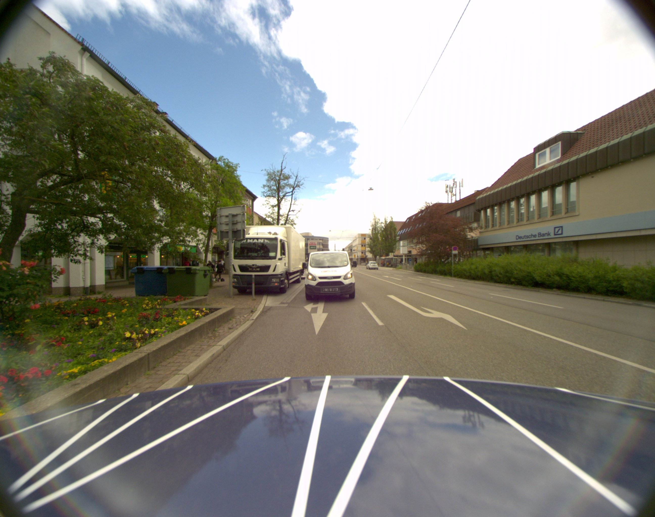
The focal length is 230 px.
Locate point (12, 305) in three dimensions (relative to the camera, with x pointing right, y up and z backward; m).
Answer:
(-4.93, -0.69, -3.58)

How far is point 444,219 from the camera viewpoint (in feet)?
82.3

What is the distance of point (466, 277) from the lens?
18149 millimetres

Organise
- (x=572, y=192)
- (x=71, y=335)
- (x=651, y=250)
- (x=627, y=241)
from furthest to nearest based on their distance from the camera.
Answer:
(x=572, y=192)
(x=627, y=241)
(x=651, y=250)
(x=71, y=335)

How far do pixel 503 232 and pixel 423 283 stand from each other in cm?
1206

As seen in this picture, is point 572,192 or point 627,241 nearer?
point 627,241

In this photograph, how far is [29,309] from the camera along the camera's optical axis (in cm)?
376

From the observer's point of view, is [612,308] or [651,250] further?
[651,250]

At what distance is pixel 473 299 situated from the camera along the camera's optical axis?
369 inches

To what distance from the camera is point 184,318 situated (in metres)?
5.51

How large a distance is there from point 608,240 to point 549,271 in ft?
25.8

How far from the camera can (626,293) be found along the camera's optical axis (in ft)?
26.4

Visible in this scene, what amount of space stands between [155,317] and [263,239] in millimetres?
5385

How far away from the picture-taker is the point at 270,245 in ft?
33.4

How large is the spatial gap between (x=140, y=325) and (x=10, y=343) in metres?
1.76

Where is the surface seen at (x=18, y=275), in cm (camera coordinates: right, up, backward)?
(-508, -24, -377)

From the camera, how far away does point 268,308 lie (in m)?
8.20

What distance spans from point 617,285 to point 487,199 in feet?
56.8

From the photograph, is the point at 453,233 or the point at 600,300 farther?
the point at 453,233

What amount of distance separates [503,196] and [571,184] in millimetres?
5284

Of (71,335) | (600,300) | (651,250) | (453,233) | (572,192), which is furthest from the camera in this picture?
(453,233)

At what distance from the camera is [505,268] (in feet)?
44.4

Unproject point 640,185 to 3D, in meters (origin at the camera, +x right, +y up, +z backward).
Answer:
(16.46, 4.00, -12.15)
